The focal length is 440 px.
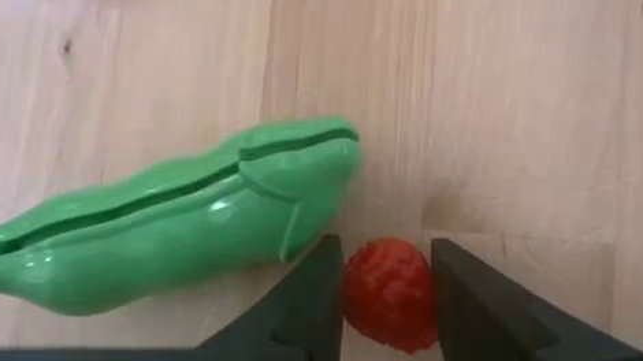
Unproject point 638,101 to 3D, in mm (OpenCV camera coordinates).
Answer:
(82, -20, 109)

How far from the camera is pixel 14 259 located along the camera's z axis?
0.339 feet

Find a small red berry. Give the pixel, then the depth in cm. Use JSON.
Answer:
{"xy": [390, 293], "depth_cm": 9.8}

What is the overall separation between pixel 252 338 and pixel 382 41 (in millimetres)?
94

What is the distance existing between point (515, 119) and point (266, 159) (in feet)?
0.221

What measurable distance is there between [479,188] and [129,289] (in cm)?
9.0

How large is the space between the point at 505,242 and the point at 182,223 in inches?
3.12

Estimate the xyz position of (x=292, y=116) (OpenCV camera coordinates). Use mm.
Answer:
(-8, -18, 129)

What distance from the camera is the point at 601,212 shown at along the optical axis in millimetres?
107

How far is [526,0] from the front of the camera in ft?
0.392

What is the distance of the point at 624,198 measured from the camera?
106 millimetres

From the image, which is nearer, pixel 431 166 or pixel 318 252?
pixel 318 252

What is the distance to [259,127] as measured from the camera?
3.95 inches

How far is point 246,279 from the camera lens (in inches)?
4.88

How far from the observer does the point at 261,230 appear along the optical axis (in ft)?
0.327

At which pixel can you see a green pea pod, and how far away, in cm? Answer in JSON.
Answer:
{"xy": [153, 231], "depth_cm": 10.1}

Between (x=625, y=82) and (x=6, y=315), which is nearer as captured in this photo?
(x=625, y=82)

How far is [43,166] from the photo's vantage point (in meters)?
0.145

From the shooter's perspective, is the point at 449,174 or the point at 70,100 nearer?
the point at 449,174
